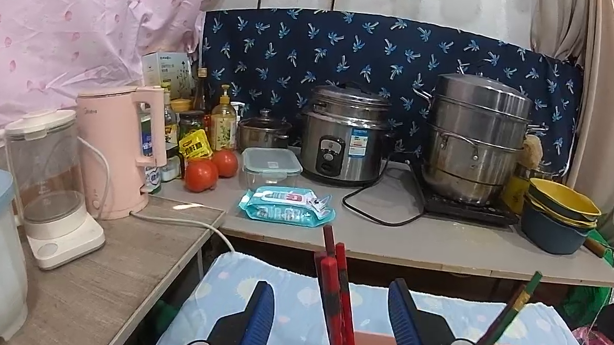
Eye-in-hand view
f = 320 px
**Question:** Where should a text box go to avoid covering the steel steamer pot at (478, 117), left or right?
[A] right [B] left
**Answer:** [B]

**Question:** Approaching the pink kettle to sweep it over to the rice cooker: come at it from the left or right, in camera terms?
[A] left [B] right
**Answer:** [A]

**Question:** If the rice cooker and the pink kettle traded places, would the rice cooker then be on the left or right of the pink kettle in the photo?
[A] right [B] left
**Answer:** [B]

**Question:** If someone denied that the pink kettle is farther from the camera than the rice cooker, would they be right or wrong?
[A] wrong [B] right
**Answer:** [B]

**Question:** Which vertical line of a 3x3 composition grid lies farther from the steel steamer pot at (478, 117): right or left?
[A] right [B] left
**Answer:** [B]

